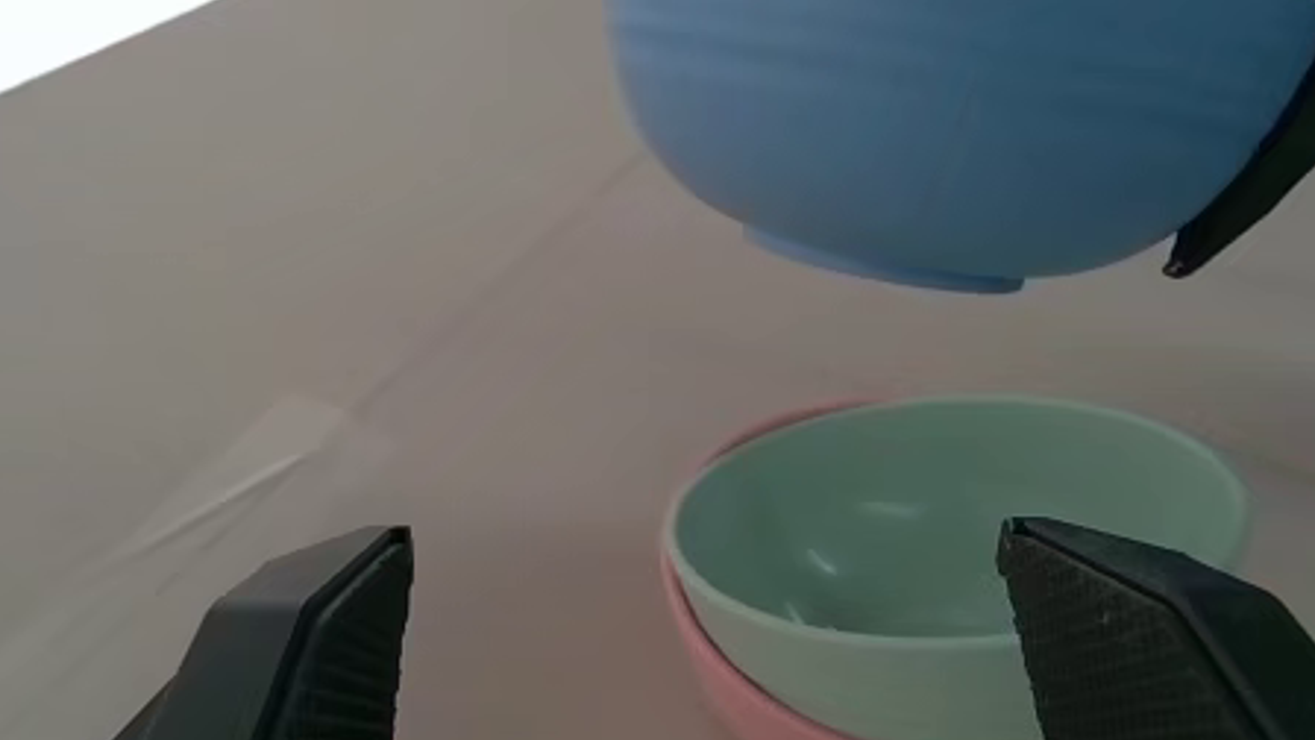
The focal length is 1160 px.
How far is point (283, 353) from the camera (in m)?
0.454
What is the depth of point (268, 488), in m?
0.391
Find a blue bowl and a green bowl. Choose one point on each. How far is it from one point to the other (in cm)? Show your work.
Blue bowl: at (926, 95), depth ≈ 19.7 cm
Green bowl: at (832, 544), depth ≈ 31.7 cm
Gap across the image ≈ 8.6 cm
Depth gap = 31.7 - 19.7 = 12.0 cm
Total distance = √(gap across the image² + depth gap²) = √(8.6² + 12.0²) = 14.8 cm
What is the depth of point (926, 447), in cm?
31.7
